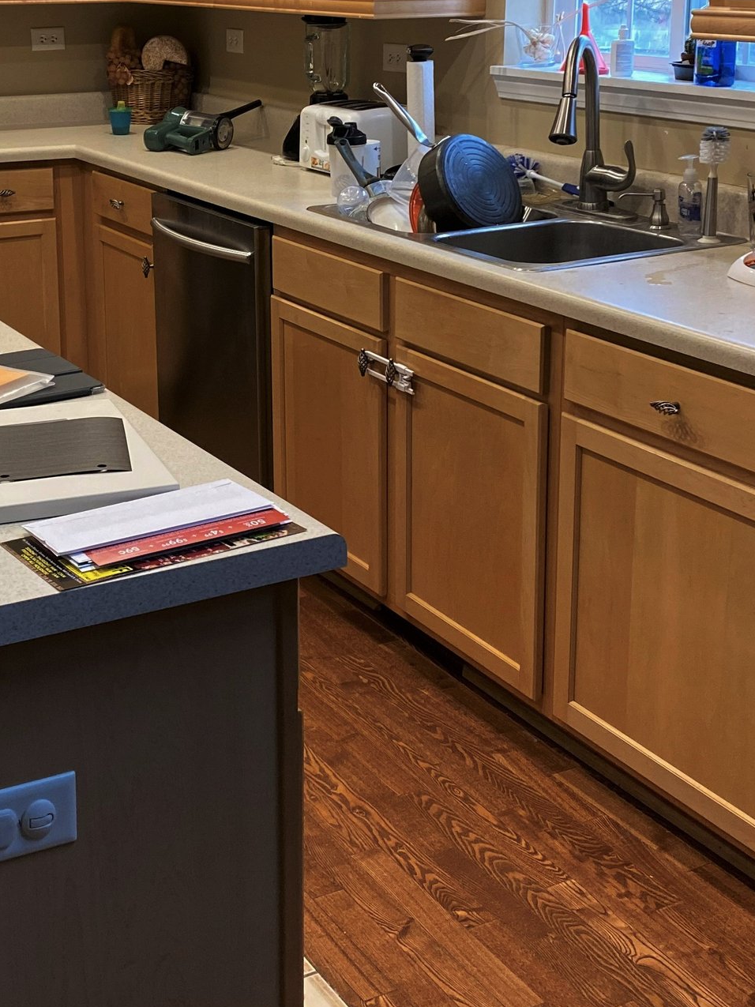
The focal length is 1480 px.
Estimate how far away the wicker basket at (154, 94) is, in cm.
498.8
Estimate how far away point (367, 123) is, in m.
3.752
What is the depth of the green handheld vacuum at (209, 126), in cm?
444.5
